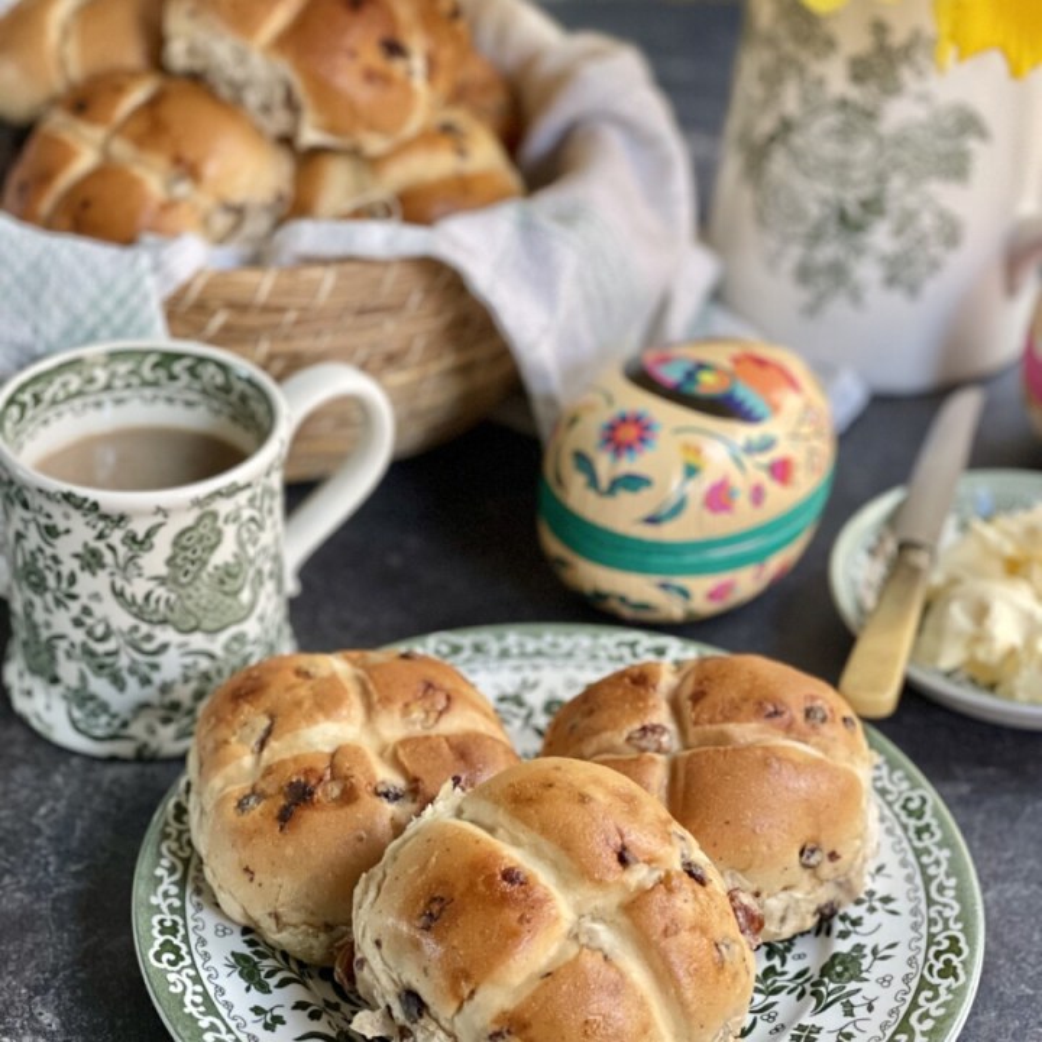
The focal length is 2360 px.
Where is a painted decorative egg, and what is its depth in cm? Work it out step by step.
Position in the image: (686, 479)
Endpoints: (562, 578), (816, 381)
Size in the image = √((816 − 562)² + (578 − 381)²) = 321 px
True size ≈ 10.2 cm
Depth = focal length × true size ÷ size in the image = 2360 × 10.2 ÷ 321 = 75.0 cm
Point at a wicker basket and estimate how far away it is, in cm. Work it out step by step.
Position in the image: (365, 335)
Endpoints: (168, 300), (515, 381)
Size in the image = √((515 − 168)² + (381 − 300)²) = 356 px
True size ≈ 11.7 cm
Depth = focal length × true size ÷ size in the image = 2360 × 11.7 ÷ 356 = 77.6 cm
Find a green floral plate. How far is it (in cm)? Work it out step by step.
Position in the image: (799, 979)
Endpoints: (133, 892), (979, 892)
Size in the image = 979 − 133 = 846 px
True size ≈ 22.5 cm
Depth = focal length × true size ÷ size in the image = 2360 × 22.5 ÷ 846 = 62.8 cm
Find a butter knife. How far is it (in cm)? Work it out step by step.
Position in the image: (911, 560)
Endpoints: (861, 714), (968, 387)
Size in the image = √((968 − 861)² + (714 − 387)²) = 344 px
True size ≈ 10.9 cm
Depth = focal length × true size ÷ size in the image = 2360 × 10.9 ÷ 344 = 74.8 cm
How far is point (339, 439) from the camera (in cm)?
80.0
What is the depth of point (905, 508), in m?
0.773
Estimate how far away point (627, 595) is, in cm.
74.9
